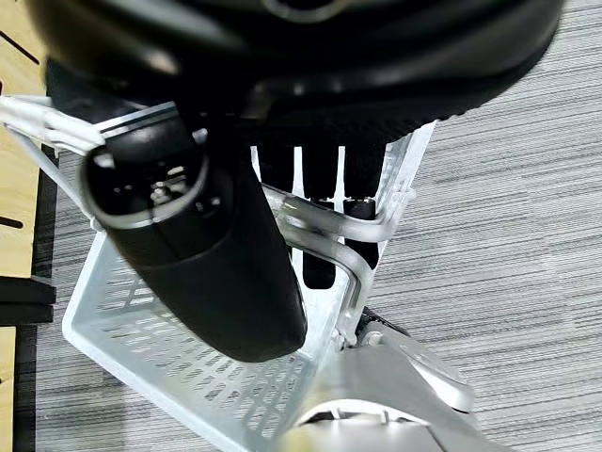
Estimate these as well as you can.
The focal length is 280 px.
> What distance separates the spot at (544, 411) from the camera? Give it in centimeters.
52.0
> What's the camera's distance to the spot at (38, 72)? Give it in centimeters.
74.3
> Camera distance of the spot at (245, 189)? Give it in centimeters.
6.7
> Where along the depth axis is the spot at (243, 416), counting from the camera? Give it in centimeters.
26.6
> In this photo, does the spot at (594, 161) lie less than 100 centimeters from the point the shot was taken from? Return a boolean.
true
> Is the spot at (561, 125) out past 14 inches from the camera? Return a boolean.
true
